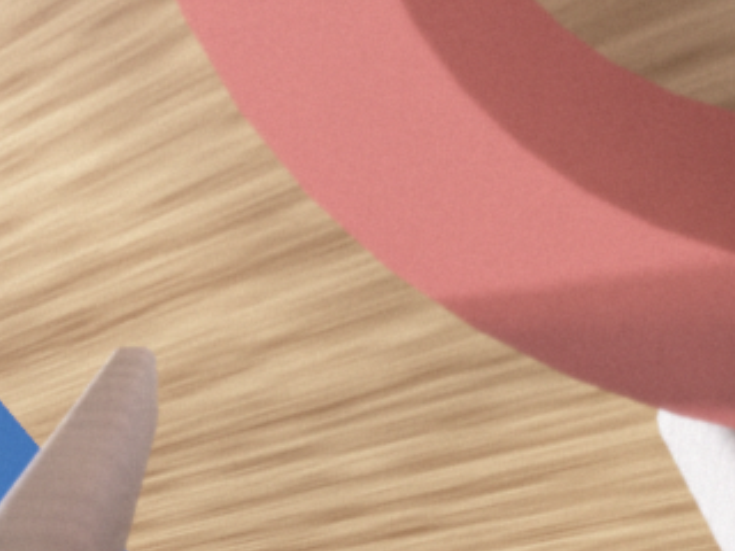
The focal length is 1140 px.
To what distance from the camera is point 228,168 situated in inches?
5.23

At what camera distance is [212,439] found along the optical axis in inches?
6.37

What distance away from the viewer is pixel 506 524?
15.5 cm

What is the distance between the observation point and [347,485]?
15.9cm

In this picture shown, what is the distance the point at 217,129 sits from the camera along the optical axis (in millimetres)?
130
